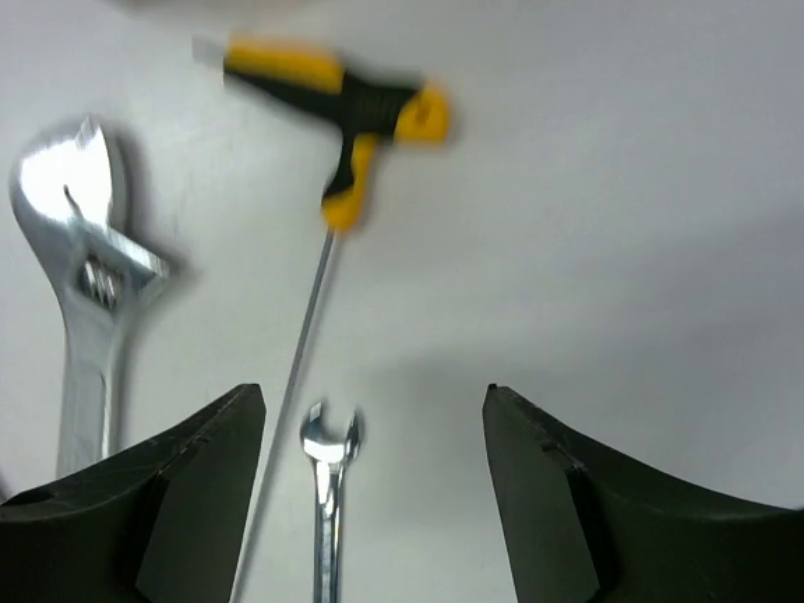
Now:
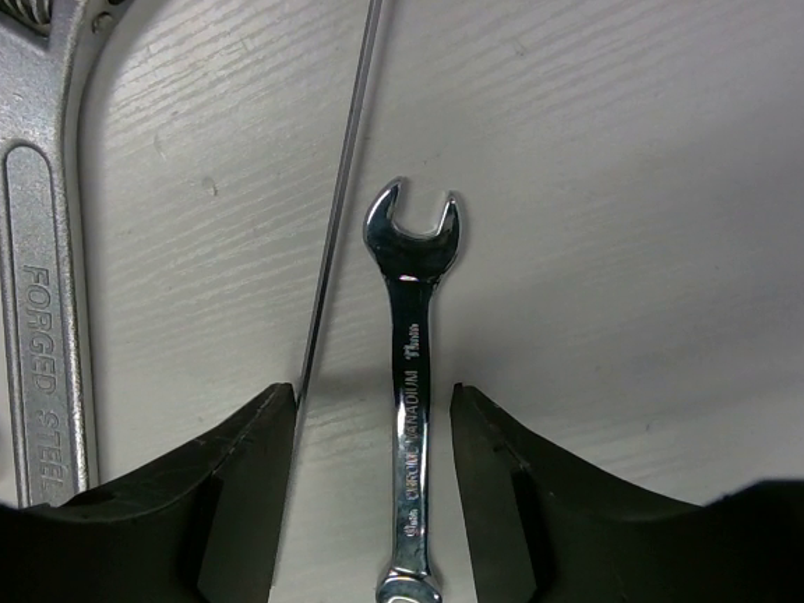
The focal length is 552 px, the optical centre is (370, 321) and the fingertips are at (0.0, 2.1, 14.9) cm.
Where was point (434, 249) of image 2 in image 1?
[345, 440]
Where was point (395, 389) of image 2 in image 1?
[317, 532]
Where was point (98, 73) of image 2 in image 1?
[137, 332]
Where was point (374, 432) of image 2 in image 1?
[302, 558]
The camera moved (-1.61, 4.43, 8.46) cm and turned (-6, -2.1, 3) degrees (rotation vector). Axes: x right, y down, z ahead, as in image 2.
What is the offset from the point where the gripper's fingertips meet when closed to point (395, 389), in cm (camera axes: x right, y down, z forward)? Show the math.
Match in image 1: (317, 532)
Lens distortion: small
Without the rotation = (317, 532) rotated by (6, 2.1, -3) degrees = (348, 470)
Shift in y = 470 − 389 = 81 px
Pixels from centre = 470 − 321 = 149 px
Depth = (focal length × move down − pixels from centre × move ahead) ÷ shift = (552 × 4.43 − 149 × 8.46) ÷ 81 = (2445.36 − 1260.54) ÷ 81 = 1184.82 ÷ 81 = 14.6 cm
Right of the camera = (x − centre x) × depth ÷ focal length = (395 − 370) × 14.6 ÷ 552 = 0.7 cm
Down from the camera = (y − centre y) × depth ÷ focal length = (389 − 321) × 14.6 ÷ 552 = 1.8 cm
Offset = (right, down, depth) − fingertips = (0.7, 1.8, 14.6) − (0.0, 2.1, 14.9) = (0.7, -0.3, -0.3) cm
Would closing now pinch that exact spot? yes
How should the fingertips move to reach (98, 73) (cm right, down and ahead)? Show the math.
Match in image 1: (137, 332)
Lens distortion: small
Without the rotation = (137, 332) rotated by (6, 2.1, -3) degrees = (159, 286)
Shift in y = 286 − 73 = 213 px
Pixels from centre = 286 − 321 = -35 px
Depth = (focal length × move down − pixels from centre × move ahead) ÷ shift = (552 × 4.43 − (-35) × 8.46) ÷ 213 = (2445.36 − (-296.1)) ÷ 213 = 2741.46 ÷ 213 = 12.9 cm
Right of the camera ≈ -6.5 cm
Down from the camera ≈ -5.9 cm
Offset = (right, down, depth) − fingertips = (-6.5, -5.9, 12.9) − (0.0, 2.1, 14.9) = (-6.5, -8.0, -2.0) cm
Would closing now pinch that exact spot? no
